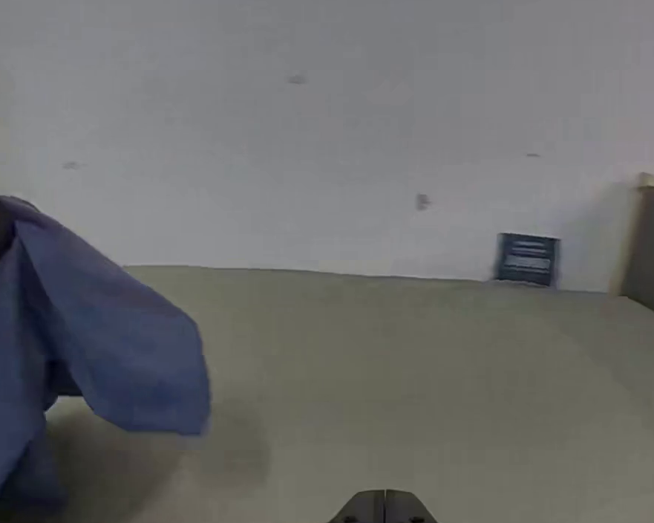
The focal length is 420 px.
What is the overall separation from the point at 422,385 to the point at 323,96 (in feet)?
2.40

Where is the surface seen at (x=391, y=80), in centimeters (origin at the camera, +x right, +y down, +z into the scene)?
(14.4, -44.1, 96.3)

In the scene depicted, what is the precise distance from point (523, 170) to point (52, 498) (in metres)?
1.13

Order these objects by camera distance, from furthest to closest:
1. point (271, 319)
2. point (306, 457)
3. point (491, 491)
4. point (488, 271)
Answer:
point (488, 271), point (271, 319), point (306, 457), point (491, 491)

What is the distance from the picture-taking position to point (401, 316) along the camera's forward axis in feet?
2.52

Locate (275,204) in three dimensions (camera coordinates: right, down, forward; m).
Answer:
(-0.129, -0.143, 1.054)

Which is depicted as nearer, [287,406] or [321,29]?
[287,406]

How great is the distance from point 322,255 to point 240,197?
0.26 metres

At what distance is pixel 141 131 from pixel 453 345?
0.92m

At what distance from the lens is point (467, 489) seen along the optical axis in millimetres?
352

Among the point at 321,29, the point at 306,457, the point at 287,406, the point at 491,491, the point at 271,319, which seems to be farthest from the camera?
the point at 321,29

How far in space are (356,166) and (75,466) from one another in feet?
2.83

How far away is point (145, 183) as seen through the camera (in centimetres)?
105.6

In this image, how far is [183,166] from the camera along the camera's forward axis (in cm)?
104.1

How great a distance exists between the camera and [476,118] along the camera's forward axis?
0.97m

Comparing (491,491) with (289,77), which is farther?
(289,77)

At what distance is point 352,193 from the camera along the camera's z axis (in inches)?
40.90

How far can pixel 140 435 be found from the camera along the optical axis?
42.2cm

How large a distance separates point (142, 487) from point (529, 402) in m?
0.47

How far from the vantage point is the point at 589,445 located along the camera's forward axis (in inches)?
15.50

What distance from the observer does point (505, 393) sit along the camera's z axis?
51.4 centimetres

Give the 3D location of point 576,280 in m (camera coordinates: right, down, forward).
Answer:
(0.708, 0.042, 1.061)

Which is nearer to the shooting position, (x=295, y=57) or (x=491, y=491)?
(x=491, y=491)
